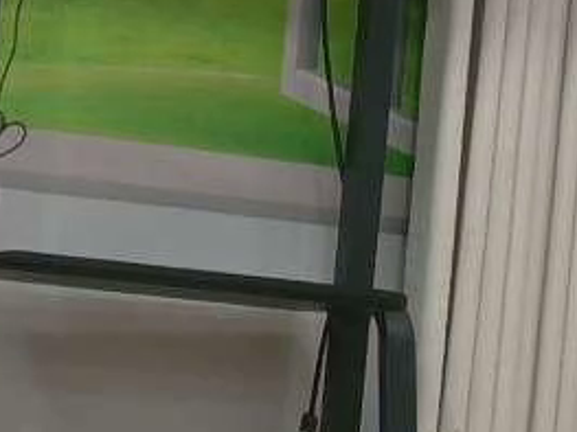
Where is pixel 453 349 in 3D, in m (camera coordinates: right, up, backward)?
(0.210, -0.176, -1.158)

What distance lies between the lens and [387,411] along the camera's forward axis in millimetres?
1003

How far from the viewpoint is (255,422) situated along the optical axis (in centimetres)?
120.5

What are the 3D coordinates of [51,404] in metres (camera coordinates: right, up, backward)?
(-0.316, -0.252, -1.105)

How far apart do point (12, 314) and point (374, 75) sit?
56.9 cm

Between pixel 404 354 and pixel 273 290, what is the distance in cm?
19.8

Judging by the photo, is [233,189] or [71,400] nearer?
[71,400]

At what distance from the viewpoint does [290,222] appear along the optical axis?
1.247 metres

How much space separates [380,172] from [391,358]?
0.268 meters

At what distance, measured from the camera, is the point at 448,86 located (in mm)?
1202

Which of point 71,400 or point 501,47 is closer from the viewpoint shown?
point 71,400

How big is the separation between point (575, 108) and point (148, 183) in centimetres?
57.7

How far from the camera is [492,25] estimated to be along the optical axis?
4.008 ft

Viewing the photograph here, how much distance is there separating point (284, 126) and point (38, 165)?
1.153 feet

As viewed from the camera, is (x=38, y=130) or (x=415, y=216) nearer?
(x=38, y=130)

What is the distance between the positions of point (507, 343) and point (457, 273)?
11.4 cm

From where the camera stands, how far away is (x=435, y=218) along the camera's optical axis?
118.0 cm

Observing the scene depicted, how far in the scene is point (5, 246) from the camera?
1.106 meters

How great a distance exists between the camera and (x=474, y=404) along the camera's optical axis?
45.61 inches

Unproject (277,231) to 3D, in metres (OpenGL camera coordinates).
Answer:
(-0.018, -0.023, -1.239)

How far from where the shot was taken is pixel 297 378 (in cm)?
123.3
